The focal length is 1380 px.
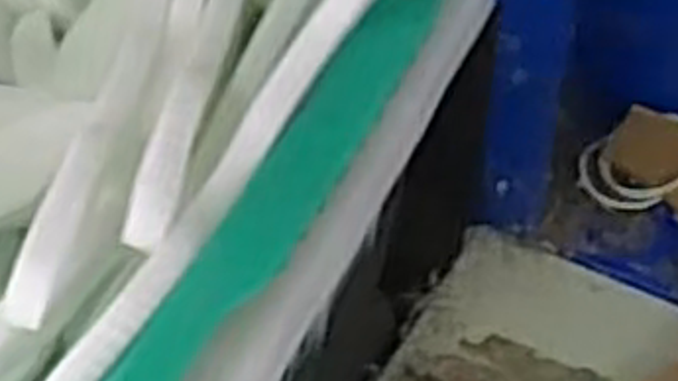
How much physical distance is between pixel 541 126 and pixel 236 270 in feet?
0.797

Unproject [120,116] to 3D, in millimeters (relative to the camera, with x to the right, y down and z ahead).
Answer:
(-79, -27, 495)

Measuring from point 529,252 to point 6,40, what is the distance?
0.265m

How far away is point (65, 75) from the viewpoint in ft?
1.900

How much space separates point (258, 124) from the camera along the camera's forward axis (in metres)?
0.471

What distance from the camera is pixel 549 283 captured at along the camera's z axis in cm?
65.4

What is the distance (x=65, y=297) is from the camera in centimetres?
45.2

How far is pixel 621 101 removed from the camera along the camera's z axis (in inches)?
27.17

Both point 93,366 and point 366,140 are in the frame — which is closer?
point 93,366

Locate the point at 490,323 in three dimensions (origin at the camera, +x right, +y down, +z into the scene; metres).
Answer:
(0.070, 0.061, 0.641)

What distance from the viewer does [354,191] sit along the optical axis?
482mm

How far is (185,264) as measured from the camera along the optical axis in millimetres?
438

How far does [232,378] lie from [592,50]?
0.313 meters

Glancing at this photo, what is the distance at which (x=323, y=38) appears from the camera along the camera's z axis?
0.477m

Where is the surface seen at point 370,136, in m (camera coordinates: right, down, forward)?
(0.011, -0.019, 0.485)

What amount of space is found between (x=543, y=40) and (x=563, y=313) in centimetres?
13.4

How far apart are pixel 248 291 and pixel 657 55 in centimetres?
30.9

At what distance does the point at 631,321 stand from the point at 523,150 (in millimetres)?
93

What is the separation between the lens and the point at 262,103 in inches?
18.62
